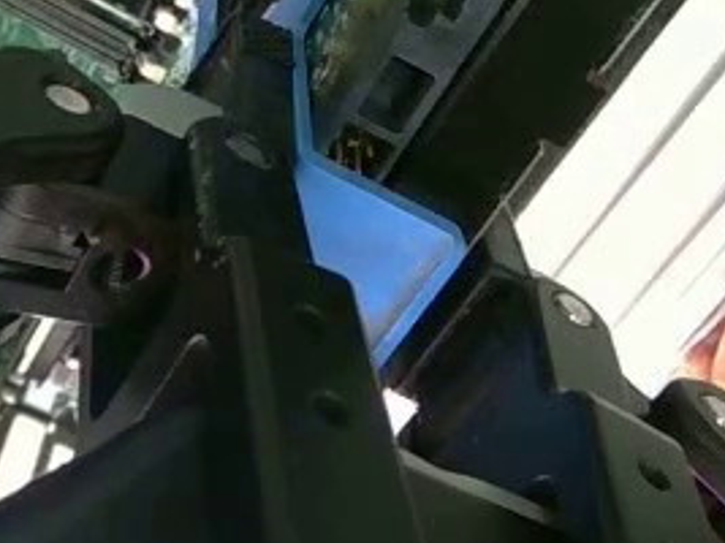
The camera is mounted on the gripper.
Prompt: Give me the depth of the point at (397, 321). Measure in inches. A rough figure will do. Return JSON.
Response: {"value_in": 5}

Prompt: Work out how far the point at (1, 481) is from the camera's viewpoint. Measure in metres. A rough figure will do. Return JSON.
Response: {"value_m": 0.47}

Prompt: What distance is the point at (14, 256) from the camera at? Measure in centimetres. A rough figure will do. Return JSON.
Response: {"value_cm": 11}

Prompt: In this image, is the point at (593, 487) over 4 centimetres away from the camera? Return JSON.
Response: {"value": true}

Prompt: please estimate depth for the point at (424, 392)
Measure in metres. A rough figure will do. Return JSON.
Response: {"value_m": 0.14}

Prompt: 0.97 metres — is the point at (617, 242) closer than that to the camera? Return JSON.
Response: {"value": true}

